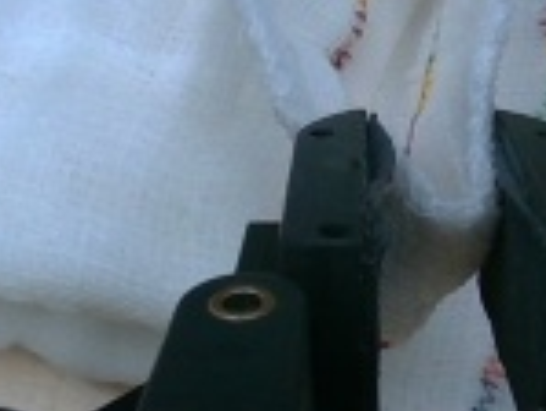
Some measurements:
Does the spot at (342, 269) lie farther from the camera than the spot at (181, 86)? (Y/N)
N
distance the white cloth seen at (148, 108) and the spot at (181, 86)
0.6 centimetres
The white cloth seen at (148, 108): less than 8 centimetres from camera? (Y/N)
N
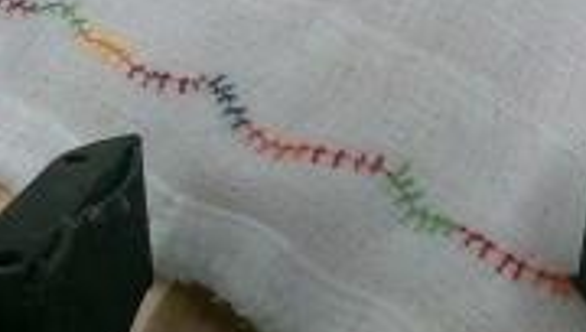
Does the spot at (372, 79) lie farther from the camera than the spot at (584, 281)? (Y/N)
Y
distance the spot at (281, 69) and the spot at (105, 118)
3.1 centimetres
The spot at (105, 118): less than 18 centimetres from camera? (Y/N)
Y
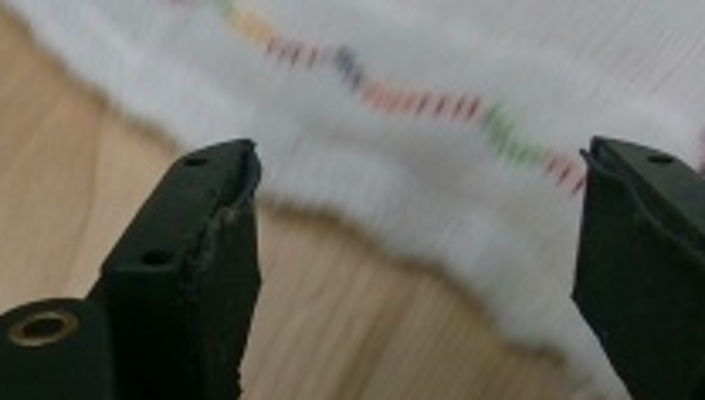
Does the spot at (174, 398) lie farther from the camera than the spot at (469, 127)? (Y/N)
N
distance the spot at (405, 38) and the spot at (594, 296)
7.4 centimetres
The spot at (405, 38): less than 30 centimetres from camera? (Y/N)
Y
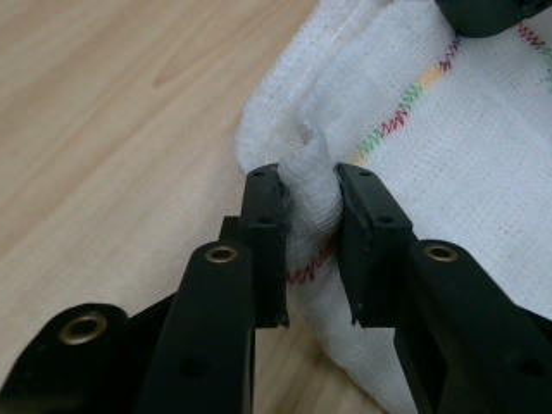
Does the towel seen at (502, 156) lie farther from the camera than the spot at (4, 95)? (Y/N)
N
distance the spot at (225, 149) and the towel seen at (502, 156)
9.3 centimetres
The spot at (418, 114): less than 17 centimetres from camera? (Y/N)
Y
